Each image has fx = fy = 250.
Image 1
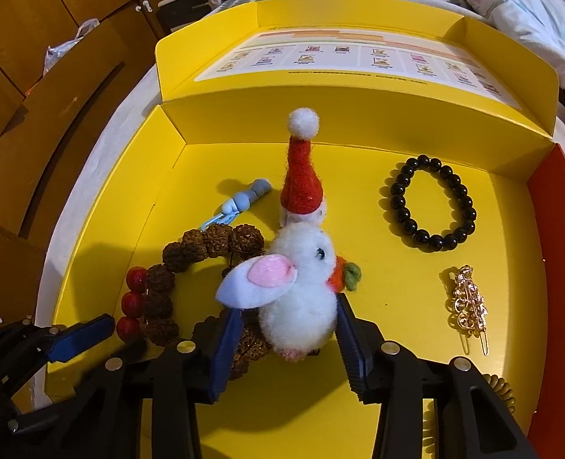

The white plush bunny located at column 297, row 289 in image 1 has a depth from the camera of 10 cm.
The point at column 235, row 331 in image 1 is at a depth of 9 cm.
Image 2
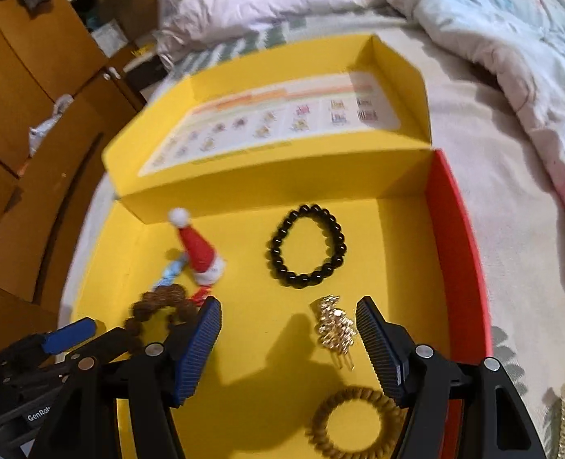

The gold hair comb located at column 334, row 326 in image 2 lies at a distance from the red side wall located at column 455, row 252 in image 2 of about 9 cm.
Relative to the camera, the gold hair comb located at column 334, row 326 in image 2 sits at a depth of 15 cm.
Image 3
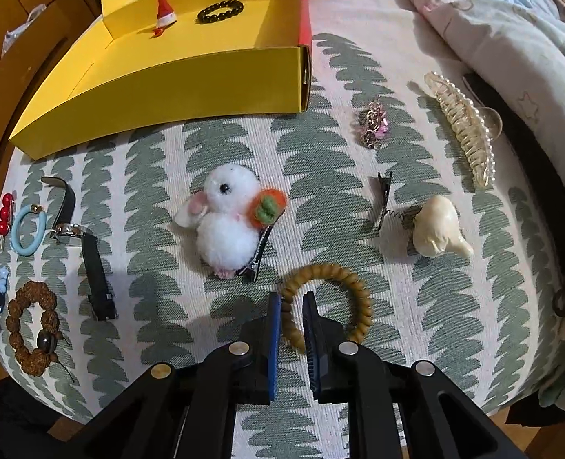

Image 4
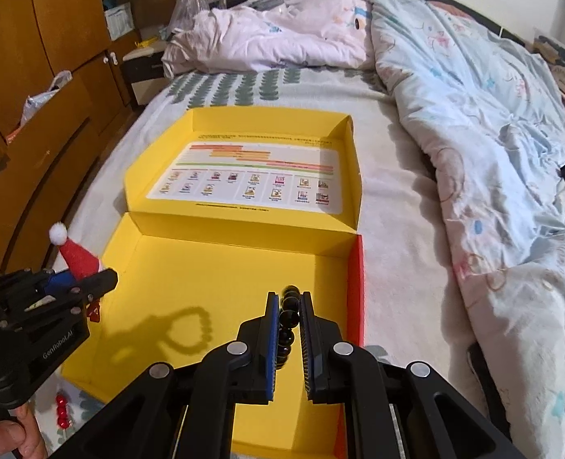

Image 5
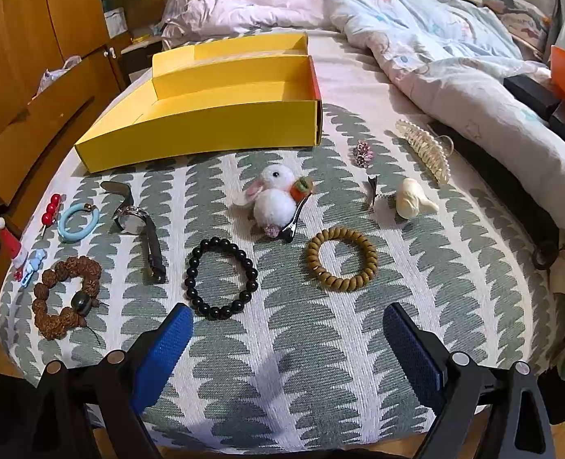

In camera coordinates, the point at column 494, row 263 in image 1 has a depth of 12 cm.
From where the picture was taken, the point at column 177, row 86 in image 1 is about 19 cm away.
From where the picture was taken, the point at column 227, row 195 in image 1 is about 18 cm away.
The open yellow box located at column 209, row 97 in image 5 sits 40 cm from the camera.
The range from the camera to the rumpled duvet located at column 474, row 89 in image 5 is 24 cm.
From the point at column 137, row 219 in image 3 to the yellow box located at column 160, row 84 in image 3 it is 10 cm.
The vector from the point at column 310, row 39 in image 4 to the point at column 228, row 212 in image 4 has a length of 68 cm.
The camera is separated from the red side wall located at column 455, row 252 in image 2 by 13 cm.
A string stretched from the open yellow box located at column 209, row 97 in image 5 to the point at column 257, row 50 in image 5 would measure 31 cm.
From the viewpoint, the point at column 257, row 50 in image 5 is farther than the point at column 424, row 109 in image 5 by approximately 23 cm.
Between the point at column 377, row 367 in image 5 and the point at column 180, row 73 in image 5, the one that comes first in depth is the point at column 377, row 367 in image 5.
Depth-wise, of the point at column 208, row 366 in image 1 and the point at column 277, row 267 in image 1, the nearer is the point at column 208, row 366 in image 1.
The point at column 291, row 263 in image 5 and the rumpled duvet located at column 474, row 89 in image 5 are 35 cm apart.
